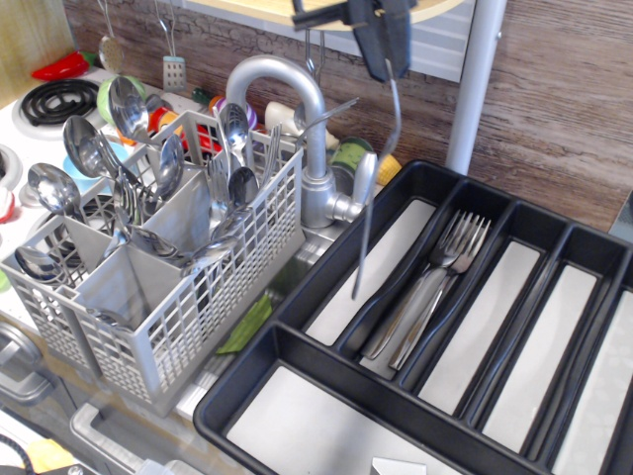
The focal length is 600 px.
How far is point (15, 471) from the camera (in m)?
0.253
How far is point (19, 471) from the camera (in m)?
0.253
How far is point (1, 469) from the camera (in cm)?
25.3
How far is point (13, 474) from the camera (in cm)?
25.2
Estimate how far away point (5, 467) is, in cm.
25.4
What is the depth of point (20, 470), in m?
0.253
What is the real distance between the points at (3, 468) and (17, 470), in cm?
0.6
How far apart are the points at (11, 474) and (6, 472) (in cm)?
0.3
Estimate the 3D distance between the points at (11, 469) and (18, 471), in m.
0.003
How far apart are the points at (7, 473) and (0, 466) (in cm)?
0.5
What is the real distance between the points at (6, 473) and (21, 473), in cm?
0.6
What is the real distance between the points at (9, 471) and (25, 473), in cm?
0.7
